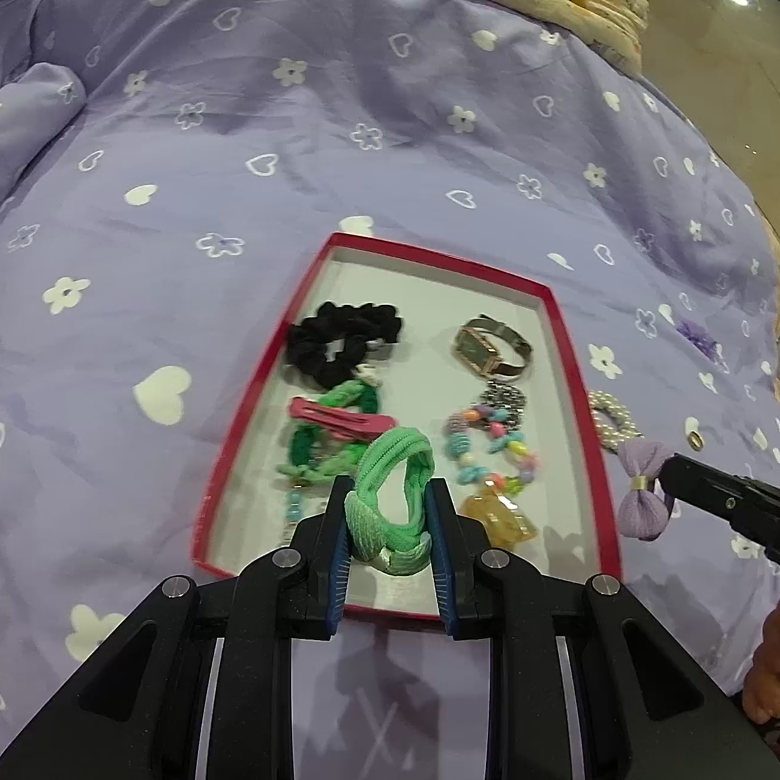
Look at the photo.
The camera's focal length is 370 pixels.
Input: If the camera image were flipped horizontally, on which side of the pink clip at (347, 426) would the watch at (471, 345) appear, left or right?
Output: Left
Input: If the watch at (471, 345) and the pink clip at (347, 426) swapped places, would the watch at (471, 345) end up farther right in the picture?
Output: No
